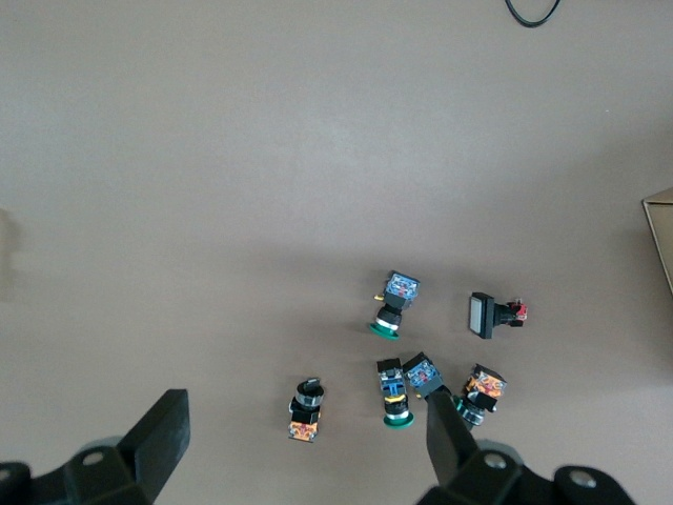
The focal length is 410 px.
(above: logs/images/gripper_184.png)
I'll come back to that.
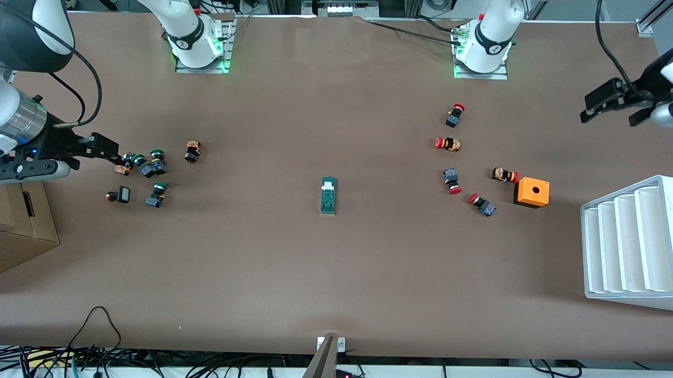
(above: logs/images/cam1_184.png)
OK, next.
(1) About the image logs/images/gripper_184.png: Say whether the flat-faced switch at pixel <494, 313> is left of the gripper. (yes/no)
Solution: no
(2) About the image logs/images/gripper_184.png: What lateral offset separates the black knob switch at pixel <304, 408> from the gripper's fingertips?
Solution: left by 2.9 cm
